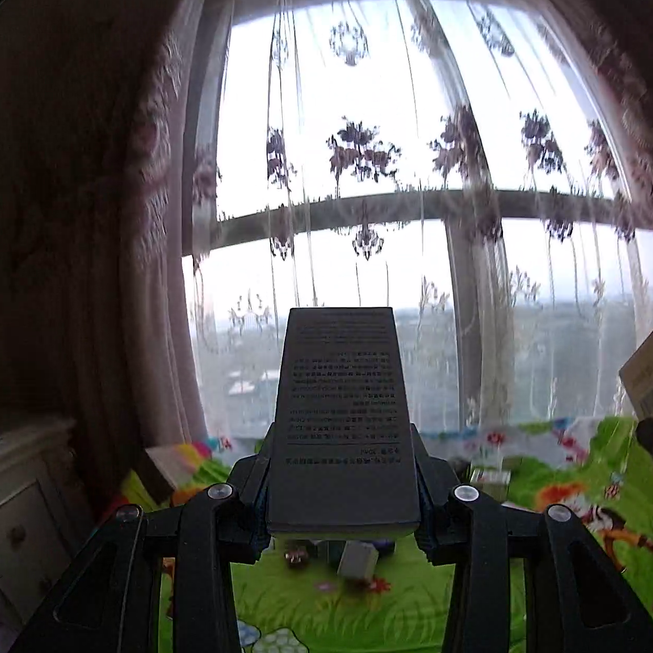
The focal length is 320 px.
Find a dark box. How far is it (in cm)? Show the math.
Position in the image: (343, 418)
Endpoints: (274, 423), (409, 423)
Span in the image = 409 - 274 = 135 px
Physical span ≈ 4.1 cm
Depth = focal length × physical span / span in the image = 320 × 4.1 / 135 = 9.7 cm
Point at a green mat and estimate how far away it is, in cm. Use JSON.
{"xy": [406, 606], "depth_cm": 26.6}
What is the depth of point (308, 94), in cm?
63.5
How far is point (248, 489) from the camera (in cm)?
7.8
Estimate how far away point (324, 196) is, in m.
0.656
